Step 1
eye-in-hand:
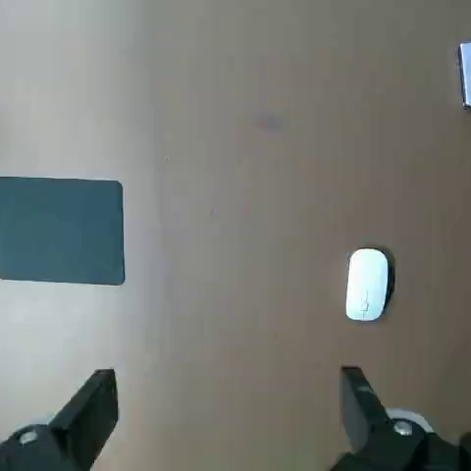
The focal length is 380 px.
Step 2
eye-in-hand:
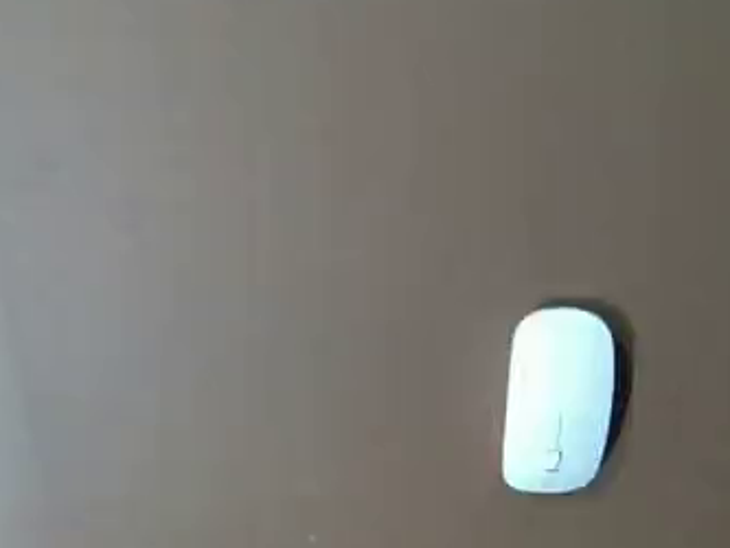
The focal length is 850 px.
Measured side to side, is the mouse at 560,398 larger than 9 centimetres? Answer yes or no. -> No.
